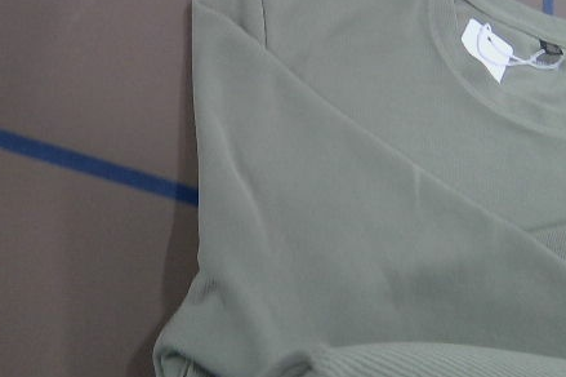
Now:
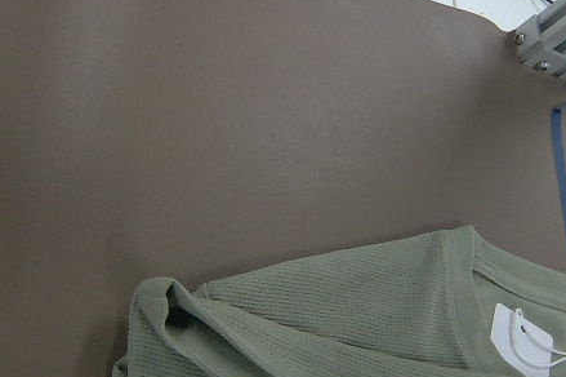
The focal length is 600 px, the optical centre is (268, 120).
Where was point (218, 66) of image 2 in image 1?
out of view
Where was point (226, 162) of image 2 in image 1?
out of view
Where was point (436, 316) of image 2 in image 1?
[418, 16]
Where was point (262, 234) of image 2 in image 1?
out of view
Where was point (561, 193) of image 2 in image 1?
out of view
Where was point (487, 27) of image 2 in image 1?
out of view
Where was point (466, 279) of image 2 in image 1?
out of view
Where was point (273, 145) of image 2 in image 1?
out of view
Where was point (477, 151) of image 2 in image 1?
out of view
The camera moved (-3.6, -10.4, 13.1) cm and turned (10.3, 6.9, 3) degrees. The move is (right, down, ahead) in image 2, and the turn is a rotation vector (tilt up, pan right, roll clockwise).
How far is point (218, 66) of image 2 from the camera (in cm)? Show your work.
Same point in image 1: out of view, so can't triangulate
Depth by eye ≈ 33.7 cm
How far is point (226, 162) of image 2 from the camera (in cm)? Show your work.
Same point in image 1: out of view, so can't triangulate
Depth by eye ≈ 31.1 cm
